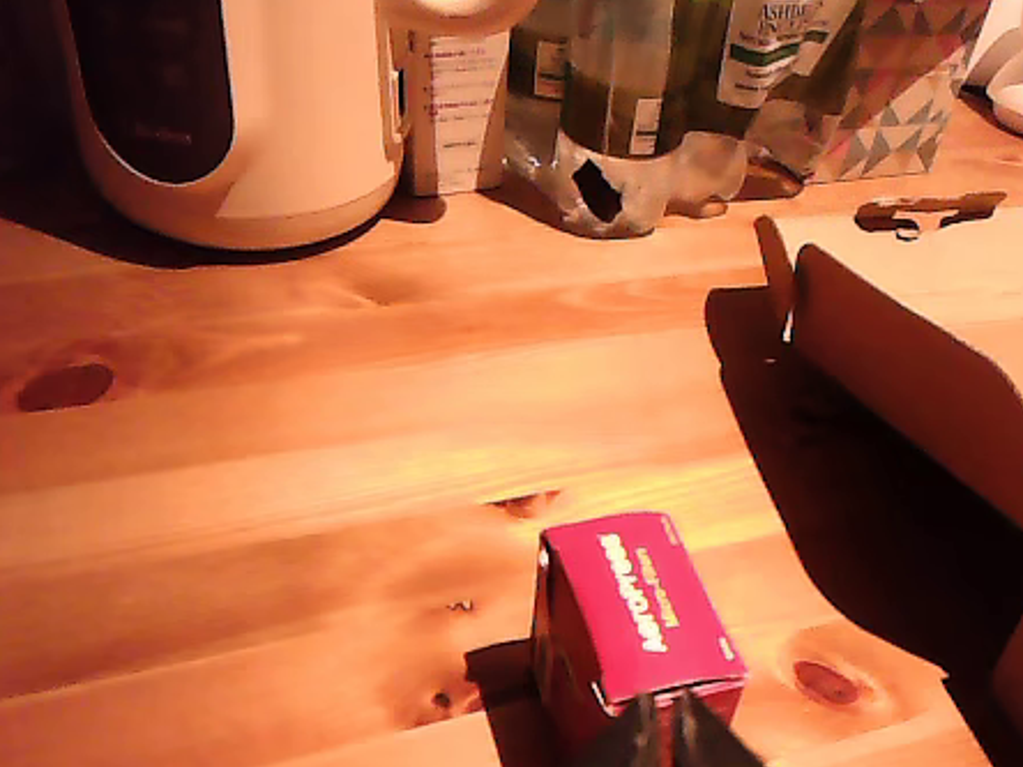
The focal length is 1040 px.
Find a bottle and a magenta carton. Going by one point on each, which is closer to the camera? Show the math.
Bottle: at (611, 173), depth ≈ 53.1 cm
Magenta carton: at (627, 625), depth ≈ 27.3 cm
Depths: 27.3 < 53.1
Closer: magenta carton
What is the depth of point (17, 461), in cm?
39.1
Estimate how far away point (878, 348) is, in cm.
37.9
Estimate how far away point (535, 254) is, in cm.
54.4
